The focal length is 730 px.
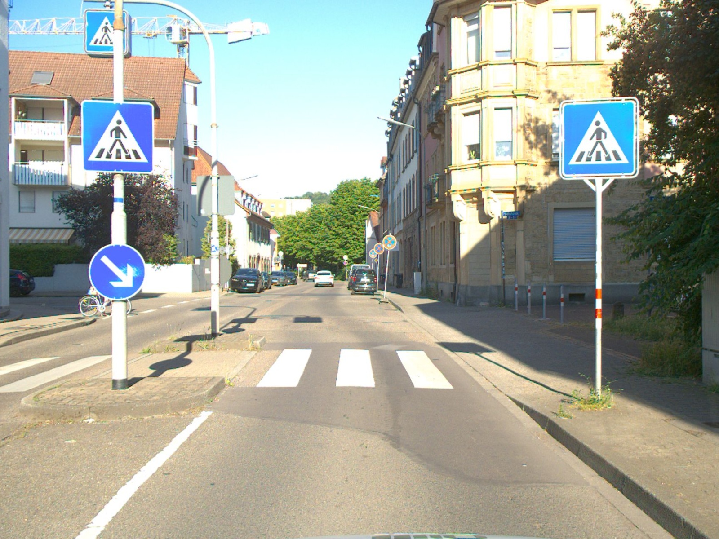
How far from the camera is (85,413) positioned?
743 cm

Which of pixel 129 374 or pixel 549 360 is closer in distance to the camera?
pixel 129 374

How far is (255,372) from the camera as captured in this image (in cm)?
1069

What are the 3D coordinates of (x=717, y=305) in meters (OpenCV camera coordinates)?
(4.29, 0.41, 8.53)

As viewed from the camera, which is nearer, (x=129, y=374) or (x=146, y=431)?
(x=146, y=431)

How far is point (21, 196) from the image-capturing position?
46.8 metres

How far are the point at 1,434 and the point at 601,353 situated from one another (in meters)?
9.00

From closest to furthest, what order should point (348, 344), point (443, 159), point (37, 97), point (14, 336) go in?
point (348, 344) → point (14, 336) → point (443, 159) → point (37, 97)

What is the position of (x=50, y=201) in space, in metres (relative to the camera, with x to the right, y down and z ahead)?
(-19.75, -4.19, 47.39)

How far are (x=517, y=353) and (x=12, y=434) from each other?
825cm

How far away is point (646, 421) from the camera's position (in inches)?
264

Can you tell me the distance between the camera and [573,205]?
83.6 feet

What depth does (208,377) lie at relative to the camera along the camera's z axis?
403 inches

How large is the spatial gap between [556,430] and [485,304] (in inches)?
749

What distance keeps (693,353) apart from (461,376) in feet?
10.1

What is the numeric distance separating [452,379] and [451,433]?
3278mm

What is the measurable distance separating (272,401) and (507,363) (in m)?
4.59

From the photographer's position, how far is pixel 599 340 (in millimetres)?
13899

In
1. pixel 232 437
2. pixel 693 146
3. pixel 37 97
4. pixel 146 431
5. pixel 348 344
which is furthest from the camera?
pixel 37 97

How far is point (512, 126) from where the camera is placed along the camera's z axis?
83.1 ft

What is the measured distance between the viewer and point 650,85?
8.63 metres

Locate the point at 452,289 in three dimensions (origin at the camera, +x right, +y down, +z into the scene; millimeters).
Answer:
(3827, 801, 29606)
